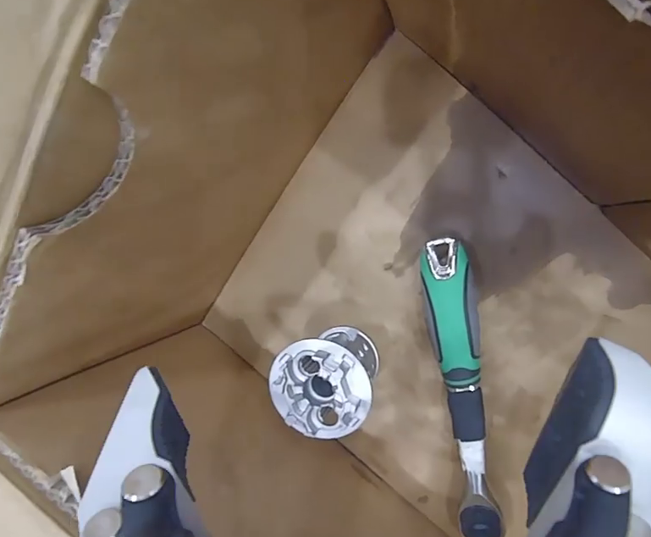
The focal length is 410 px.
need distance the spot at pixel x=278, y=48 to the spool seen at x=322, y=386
153 millimetres
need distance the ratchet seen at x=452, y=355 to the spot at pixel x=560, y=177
113 millimetres
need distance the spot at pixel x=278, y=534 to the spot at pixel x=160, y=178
174 millimetres
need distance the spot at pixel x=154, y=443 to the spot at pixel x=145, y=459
4 millimetres
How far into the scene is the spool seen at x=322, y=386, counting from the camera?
214 millimetres
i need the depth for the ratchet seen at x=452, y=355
219 millimetres
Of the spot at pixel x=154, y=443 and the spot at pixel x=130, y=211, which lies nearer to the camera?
The spot at pixel x=154, y=443
